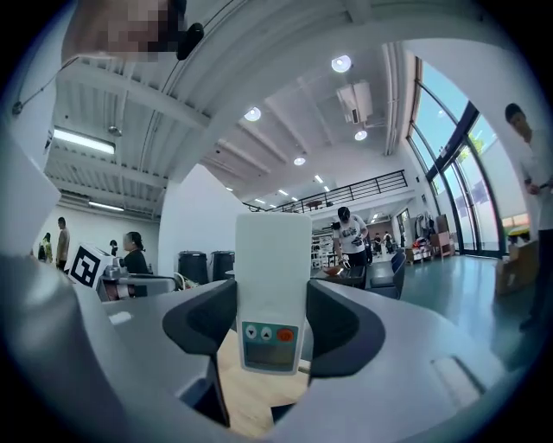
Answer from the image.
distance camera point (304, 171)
694.9 cm.
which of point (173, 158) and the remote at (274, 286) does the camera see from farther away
Point (173, 158).
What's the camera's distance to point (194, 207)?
291.7 cm.
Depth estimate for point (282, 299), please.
9.7 cm.
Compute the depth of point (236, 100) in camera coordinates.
99.8 cm.
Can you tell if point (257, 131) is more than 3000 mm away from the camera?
Yes.
